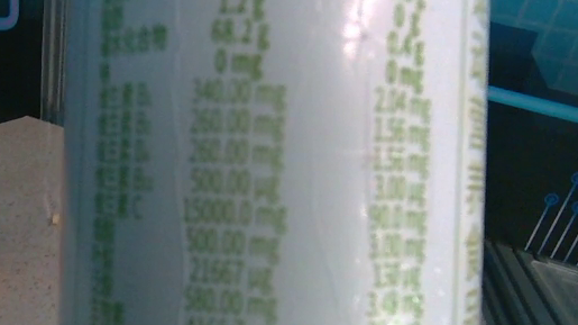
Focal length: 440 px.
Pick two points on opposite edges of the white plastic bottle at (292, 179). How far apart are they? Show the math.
Real size ≈ 5.0 cm
Endpoints: (66, 174), (483, 184)
Size in the image = √((483 - 66)² + (184 - 174)²) = 417 px
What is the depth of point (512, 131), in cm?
59.2
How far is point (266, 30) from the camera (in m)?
0.044
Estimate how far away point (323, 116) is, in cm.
4.4
